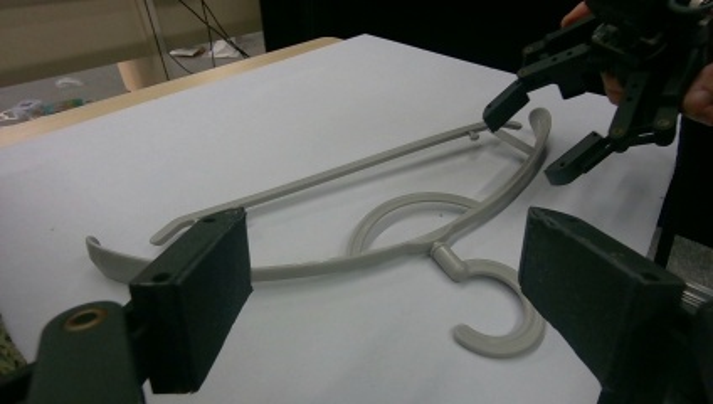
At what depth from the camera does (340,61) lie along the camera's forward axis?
55.3 centimetres

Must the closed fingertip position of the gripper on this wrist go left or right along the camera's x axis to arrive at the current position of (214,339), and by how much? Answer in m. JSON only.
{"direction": "left", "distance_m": 0.040}

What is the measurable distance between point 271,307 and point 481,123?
0.28m

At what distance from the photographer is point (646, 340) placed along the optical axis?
0.217 ft

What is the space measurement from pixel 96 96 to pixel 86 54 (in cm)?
57.9

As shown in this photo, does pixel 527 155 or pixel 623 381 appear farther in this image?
pixel 527 155

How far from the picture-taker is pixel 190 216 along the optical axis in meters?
0.27

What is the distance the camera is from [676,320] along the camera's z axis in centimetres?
6.5

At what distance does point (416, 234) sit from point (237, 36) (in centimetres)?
160.4

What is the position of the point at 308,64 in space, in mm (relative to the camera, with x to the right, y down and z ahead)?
(-71, -202, 536)

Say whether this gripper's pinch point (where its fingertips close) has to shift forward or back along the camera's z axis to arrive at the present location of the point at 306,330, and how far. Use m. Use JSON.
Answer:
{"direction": "forward", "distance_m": 0.097}

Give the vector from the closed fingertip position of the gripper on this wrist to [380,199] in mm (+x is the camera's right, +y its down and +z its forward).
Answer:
(11, -10, 194)

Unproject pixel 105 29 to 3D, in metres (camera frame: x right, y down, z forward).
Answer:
(-0.867, -0.595, 1.246)

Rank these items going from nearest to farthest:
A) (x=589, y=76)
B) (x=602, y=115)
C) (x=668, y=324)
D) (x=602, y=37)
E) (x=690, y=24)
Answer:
(x=668, y=324) < (x=690, y=24) < (x=602, y=37) < (x=589, y=76) < (x=602, y=115)

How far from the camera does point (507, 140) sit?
37.1cm

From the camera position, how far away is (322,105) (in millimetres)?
436

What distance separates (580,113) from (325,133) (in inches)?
12.27

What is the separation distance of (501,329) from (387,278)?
0.246ft

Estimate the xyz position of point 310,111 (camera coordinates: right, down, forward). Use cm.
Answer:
(-5.4, -10.4, 42.3)

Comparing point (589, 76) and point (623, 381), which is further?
point (589, 76)

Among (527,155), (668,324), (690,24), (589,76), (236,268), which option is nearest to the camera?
(668,324)

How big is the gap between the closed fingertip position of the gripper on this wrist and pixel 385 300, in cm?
12.8

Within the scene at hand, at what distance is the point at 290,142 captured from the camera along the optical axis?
0.37 metres

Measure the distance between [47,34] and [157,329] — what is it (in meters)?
1.54

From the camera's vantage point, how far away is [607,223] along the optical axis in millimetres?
293

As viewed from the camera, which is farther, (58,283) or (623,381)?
(58,283)

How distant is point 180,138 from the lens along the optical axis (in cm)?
36.7
